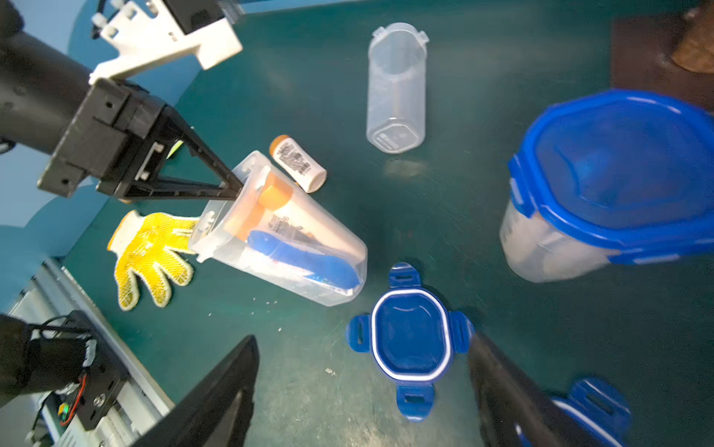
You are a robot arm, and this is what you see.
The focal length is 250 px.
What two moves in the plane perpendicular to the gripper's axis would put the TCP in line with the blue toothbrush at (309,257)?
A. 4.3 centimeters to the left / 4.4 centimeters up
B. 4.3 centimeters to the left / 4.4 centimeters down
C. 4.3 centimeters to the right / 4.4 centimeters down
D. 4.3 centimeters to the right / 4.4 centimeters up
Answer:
B
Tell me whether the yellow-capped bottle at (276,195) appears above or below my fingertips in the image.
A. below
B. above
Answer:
B
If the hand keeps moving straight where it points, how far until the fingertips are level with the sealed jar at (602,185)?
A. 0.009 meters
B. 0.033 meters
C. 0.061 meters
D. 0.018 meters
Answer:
C
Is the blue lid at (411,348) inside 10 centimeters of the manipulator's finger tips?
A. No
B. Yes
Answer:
A
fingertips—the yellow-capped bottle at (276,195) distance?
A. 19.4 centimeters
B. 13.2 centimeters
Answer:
B
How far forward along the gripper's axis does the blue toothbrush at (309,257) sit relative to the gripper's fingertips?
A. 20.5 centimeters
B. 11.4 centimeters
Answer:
B
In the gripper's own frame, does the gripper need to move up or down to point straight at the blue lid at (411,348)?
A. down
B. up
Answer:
A
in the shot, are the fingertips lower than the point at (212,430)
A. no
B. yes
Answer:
A
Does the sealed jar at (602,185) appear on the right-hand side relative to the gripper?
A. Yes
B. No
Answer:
A
